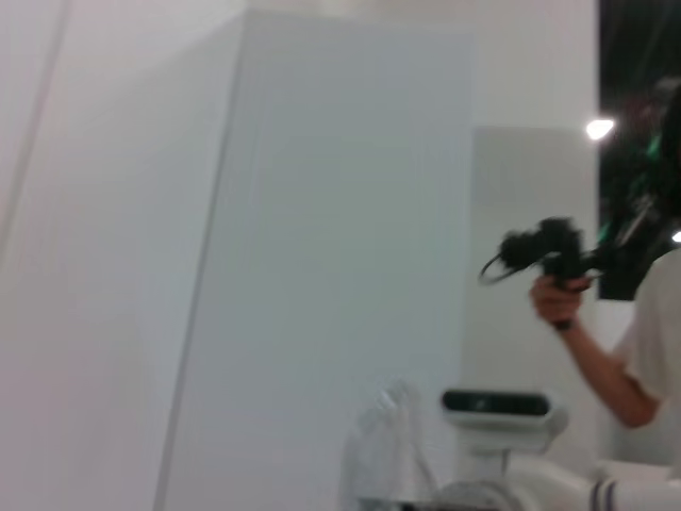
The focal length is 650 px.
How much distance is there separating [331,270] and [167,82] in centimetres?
34.3

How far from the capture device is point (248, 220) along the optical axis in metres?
1.009

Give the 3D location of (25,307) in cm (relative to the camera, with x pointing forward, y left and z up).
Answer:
(58.7, 27.7, -4.4)

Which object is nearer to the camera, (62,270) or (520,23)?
(62,270)

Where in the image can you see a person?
(624, 342)

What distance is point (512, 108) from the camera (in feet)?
6.694

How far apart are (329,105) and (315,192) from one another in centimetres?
15.6

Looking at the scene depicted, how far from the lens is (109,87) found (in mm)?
694

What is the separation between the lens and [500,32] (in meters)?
2.129

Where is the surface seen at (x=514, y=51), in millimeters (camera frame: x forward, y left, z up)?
(2103, -582, 666)

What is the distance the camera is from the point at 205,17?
93.1cm

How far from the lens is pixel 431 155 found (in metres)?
0.989

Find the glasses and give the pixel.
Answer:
[382,457]

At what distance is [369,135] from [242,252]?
0.895 ft

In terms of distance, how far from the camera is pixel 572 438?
1.798m

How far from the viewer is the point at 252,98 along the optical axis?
109.0 centimetres

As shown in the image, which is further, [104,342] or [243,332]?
[243,332]

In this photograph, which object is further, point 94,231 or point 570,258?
point 570,258

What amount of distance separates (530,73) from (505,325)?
2.649ft
